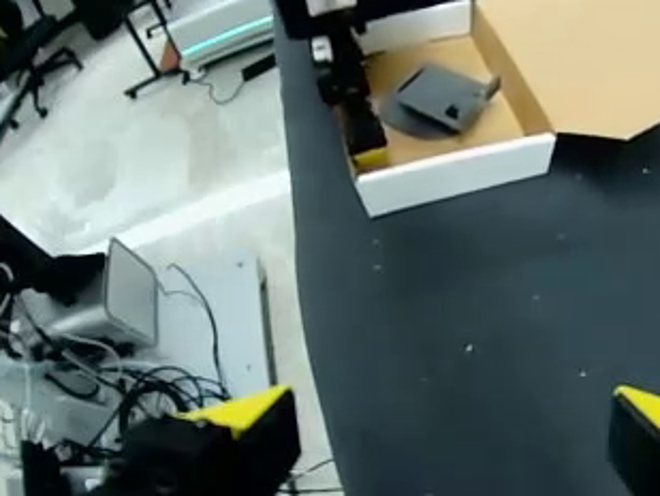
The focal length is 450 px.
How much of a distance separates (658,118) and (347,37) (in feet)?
0.69

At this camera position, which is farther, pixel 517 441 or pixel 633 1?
pixel 633 1

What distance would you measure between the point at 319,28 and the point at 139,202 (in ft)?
4.95

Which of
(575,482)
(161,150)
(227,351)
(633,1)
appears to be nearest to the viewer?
(575,482)

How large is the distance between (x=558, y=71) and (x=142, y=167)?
5.515ft

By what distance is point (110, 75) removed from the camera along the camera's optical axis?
221.9 centimetres

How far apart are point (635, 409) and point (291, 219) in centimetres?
126.1

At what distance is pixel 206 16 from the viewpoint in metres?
1.59

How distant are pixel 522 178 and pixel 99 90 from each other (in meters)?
2.50

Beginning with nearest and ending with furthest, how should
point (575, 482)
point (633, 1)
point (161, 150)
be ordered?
point (575, 482), point (633, 1), point (161, 150)

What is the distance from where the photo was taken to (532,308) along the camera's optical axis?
0.27 metres

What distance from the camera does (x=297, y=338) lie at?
3.692 feet

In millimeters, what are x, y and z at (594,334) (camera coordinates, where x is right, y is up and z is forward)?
(166, -59, 246)

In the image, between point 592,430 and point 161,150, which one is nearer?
point 592,430

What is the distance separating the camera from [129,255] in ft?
3.69

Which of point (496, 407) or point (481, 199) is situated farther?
point (481, 199)

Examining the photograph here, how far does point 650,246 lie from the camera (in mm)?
258

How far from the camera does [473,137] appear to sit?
342 millimetres

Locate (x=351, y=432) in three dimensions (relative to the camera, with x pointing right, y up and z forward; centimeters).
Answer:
(0.8, -11.6, 26.7)

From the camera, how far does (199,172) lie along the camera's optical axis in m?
1.55

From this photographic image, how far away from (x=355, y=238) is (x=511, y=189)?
0.12 m

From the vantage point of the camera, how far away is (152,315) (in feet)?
3.79

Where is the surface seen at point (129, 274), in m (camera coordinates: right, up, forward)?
(-0.537, -0.074, 1.100)
